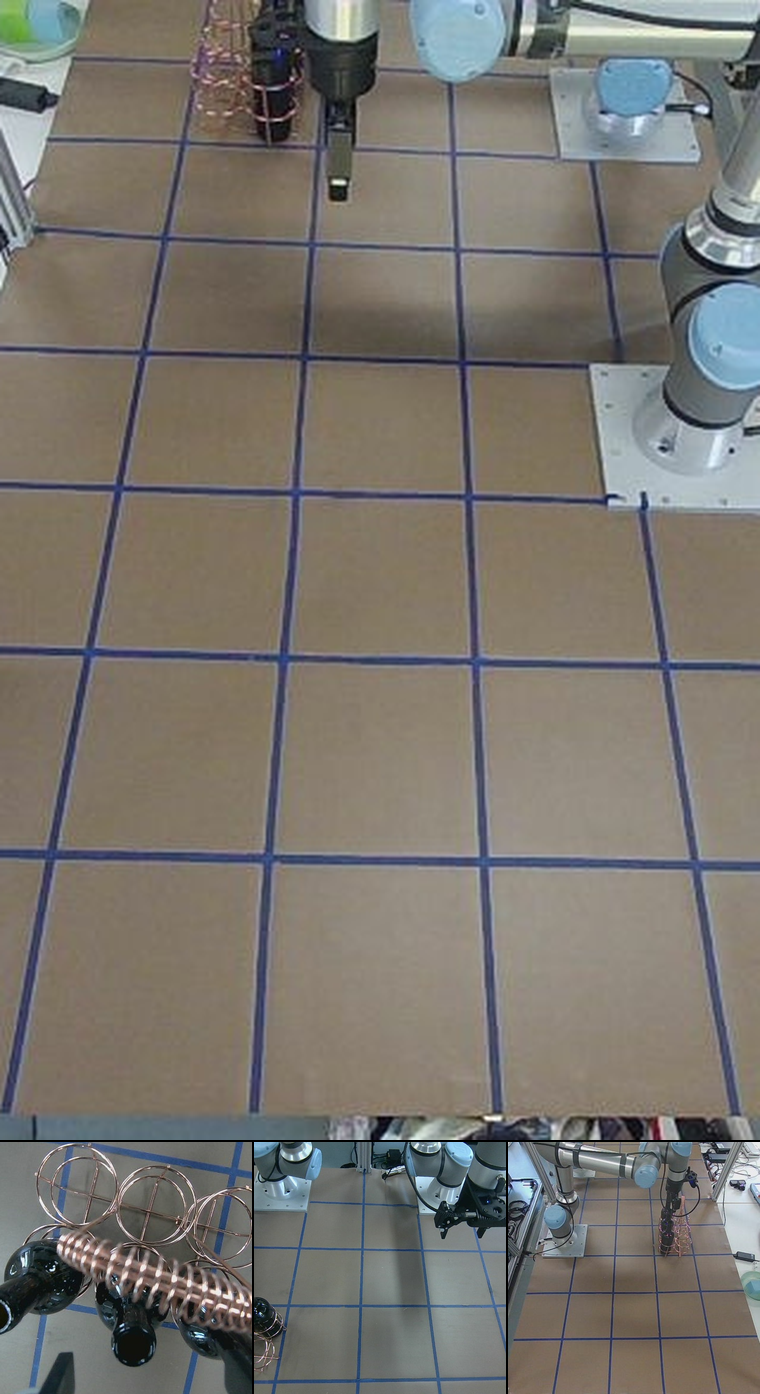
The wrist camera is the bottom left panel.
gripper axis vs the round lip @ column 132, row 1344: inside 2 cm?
Yes
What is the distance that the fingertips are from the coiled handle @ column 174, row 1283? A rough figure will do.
8 cm in a straight line.
